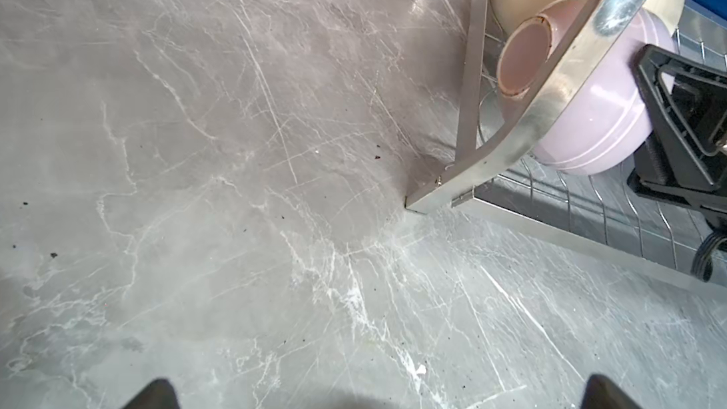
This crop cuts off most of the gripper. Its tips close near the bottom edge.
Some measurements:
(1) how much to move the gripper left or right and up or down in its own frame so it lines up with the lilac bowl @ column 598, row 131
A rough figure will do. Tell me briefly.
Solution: Move 13 cm to the right and 2 cm down.
